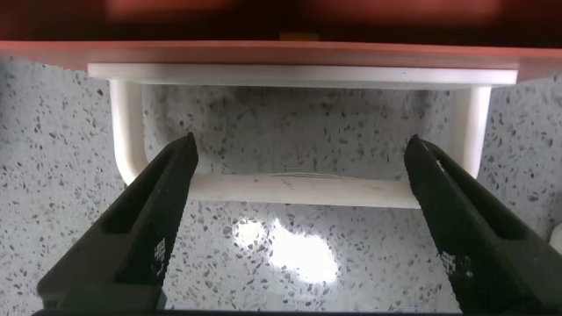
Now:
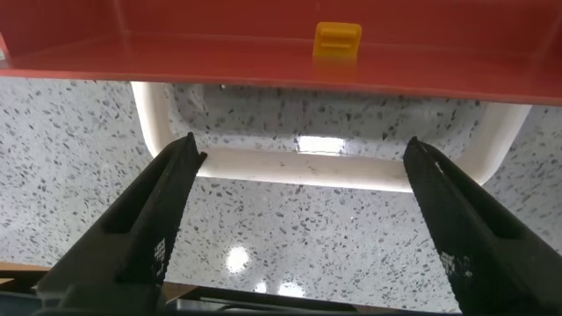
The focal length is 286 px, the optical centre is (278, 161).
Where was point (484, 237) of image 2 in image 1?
on the gripper
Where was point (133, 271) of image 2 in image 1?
on the gripper
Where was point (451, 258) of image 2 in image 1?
on the gripper
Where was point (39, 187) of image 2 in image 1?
out of view
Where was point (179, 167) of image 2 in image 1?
on the gripper
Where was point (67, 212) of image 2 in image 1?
out of view
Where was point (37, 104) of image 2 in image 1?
out of view
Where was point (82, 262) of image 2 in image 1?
on the gripper
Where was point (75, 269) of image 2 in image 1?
on the gripper
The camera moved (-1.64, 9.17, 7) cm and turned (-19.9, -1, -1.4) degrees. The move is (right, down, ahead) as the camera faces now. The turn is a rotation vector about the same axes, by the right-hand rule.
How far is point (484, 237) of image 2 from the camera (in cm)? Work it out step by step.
Same point in image 1: it moves with the camera, so can't triangulate
Depth ≈ 7.3 cm
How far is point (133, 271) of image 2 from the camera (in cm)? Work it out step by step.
Same point in image 1: it moves with the camera, so can't triangulate
Depth ≈ 6.8 cm
